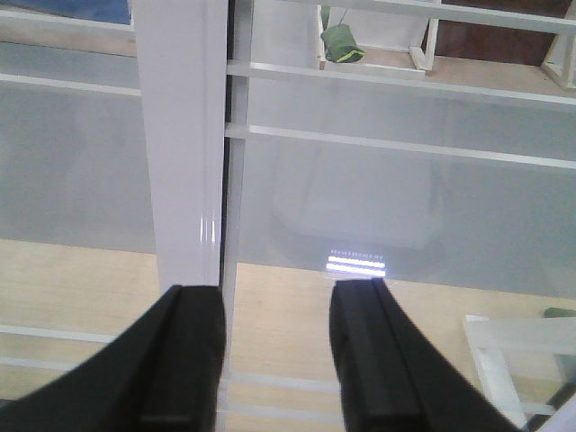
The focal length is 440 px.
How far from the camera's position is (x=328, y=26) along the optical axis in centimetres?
38.0

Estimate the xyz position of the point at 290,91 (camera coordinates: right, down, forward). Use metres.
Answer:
(0.013, -0.098, 0.419)

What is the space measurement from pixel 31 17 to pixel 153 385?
1.399ft

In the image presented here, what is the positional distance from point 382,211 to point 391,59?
0.178 m

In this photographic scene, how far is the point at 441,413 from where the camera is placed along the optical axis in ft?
0.222

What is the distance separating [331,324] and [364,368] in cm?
3.1

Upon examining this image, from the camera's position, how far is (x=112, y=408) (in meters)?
0.065

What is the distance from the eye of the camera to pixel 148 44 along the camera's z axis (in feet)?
1.278

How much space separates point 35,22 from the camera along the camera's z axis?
0.408 meters

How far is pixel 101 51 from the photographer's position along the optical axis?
16.29 inches

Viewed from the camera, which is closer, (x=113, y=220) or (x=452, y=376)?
(x=452, y=376)

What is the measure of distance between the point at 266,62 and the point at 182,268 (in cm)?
28.2

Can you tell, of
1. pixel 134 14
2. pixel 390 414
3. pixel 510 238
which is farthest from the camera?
pixel 510 238

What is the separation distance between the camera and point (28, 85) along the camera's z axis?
446mm

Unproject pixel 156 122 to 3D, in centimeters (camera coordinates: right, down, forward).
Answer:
(-11.6, -7.0, 43.4)

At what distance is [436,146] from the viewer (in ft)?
1.452

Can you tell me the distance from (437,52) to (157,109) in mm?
256

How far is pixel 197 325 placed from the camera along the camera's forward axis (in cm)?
9.5

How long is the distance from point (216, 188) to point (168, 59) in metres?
0.142

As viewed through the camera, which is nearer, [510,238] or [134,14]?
[134,14]

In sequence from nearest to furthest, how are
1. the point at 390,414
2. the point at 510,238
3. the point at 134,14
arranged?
the point at 390,414 → the point at 134,14 → the point at 510,238

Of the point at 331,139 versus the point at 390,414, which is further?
the point at 331,139

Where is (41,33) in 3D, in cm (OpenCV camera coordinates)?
(-21.2, -14.7, 41.0)
